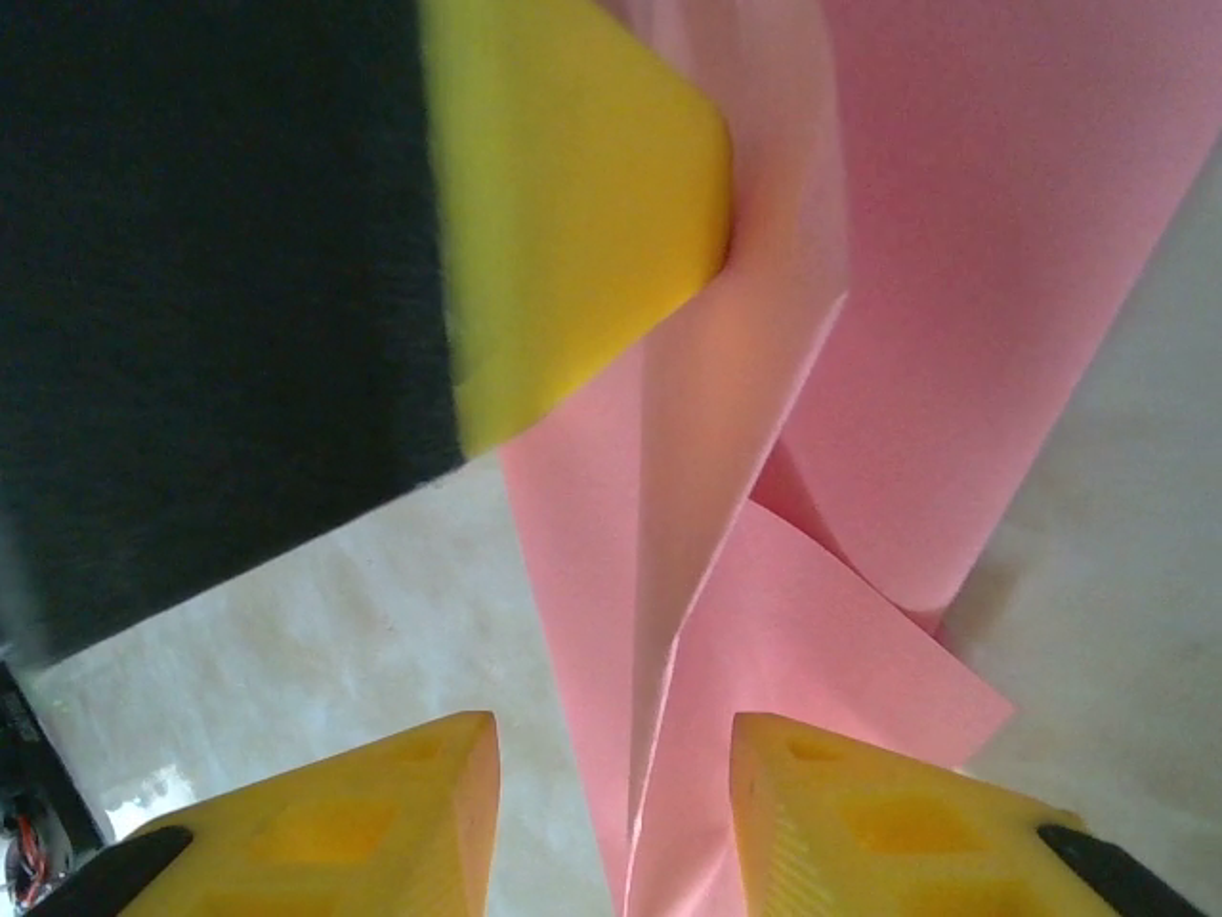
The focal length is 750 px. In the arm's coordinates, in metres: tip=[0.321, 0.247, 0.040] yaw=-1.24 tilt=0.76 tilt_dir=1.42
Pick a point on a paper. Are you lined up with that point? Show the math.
Paper: at (1028, 142)
Spot straight below the gripper: (736, 679)
Gap right in the picture: about 0.037 m
Gap up in the picture: about 0.072 m
Picture right, in the arm's axes = (cos(yaw), sin(yaw)) = (cos(-1.24), sin(-1.24)) = (0.325, -0.946)
Picture up, in the arm's axes = (-sin(yaw), cos(yaw)) = (0.946, 0.325)
Move = gap right * picture right + gap up * picture up = 0.037 * (0.325, -0.946) + 0.072 * (0.946, 0.325) = (0.080, -0.012) m
Target = tip + move = (0.321, 0.247) + (0.080, -0.012) = (0.401, 0.235) m
Length of the move = sqrt(0.080^2 + (-0.012)^2) = 0.081 m
Lined up (within 0.02 m)? 0.081 >= 0.02, so no
